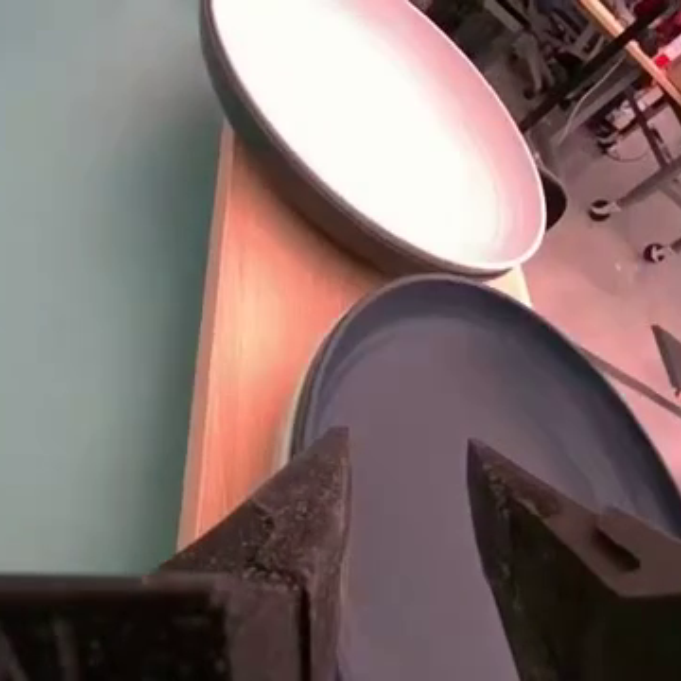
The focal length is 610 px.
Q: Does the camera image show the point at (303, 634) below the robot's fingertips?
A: yes
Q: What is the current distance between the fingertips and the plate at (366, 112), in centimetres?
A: 25.5
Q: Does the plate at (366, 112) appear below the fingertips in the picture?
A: no
